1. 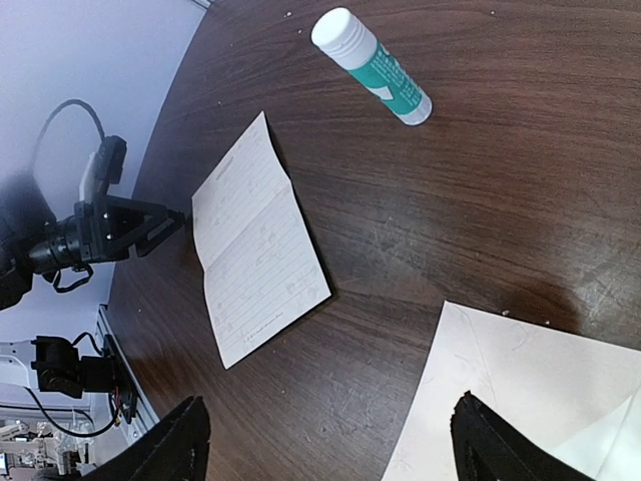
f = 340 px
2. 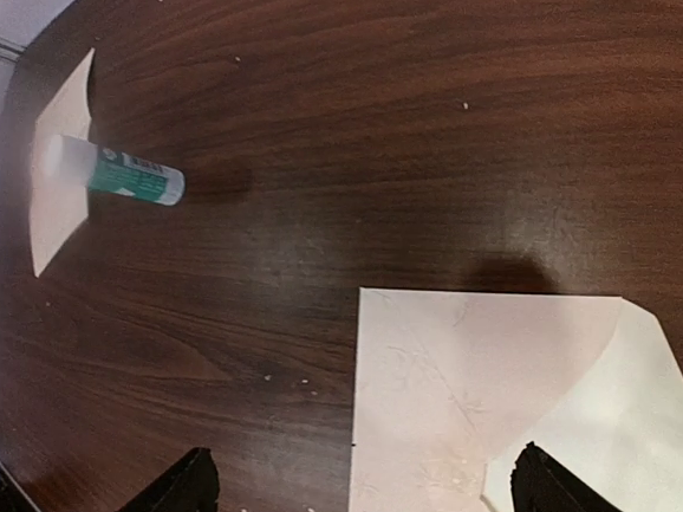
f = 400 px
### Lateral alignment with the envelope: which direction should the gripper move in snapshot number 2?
right

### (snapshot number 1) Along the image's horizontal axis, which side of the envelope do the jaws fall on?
left

